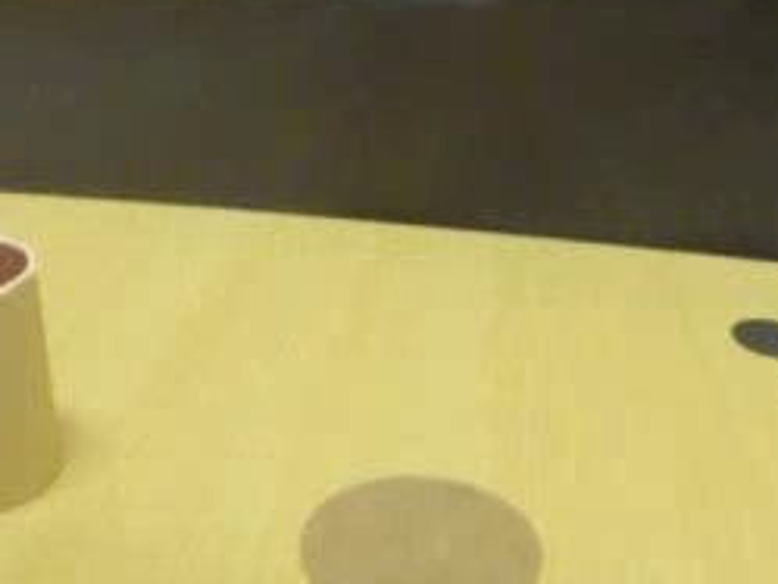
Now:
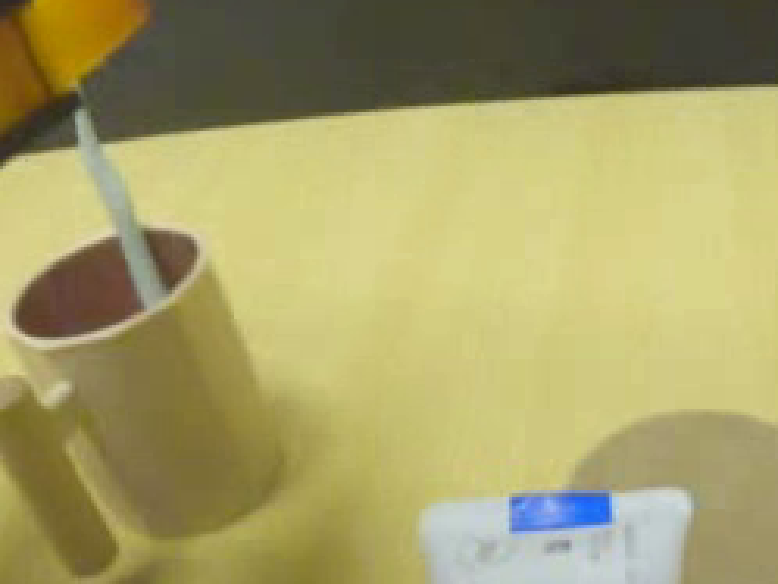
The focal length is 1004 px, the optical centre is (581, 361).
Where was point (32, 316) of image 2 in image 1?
out of view
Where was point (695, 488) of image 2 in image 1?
[419, 537]
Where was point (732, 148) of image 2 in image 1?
[495, 278]
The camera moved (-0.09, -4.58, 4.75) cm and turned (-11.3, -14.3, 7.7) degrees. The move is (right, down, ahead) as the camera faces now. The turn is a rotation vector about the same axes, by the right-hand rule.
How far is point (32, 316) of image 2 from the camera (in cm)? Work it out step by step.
Same point in image 1: out of view, so can't triangulate
Depth by eye: about 29.1 cm
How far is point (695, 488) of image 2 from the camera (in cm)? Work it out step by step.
Same point in image 1: (419, 537)
Lens distortion: too large to triangulate
Depth by eye: about 32.2 cm
